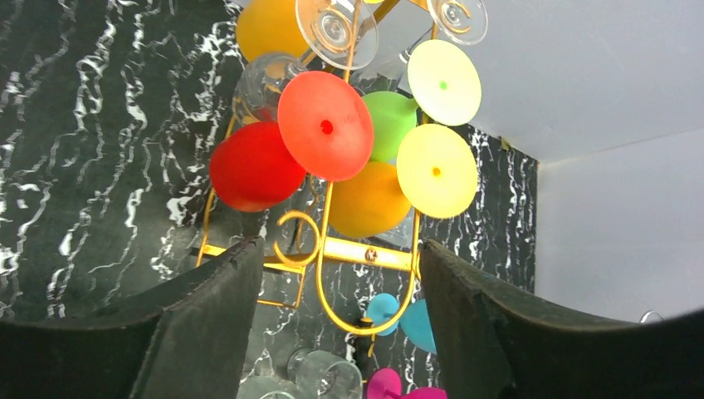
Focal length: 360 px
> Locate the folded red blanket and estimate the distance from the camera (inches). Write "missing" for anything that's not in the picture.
missing
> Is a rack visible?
Yes
